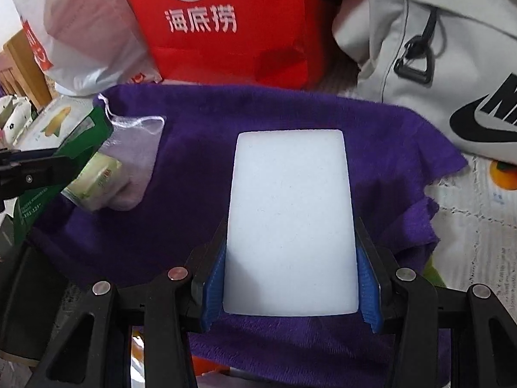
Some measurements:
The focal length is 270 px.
depth to the purple towel near (x=397, y=152)	19 cm
depth to the grey Nike bag near (x=445, y=38)	17 cm
depth to the white foam sponge near (x=290, y=264)	9 cm
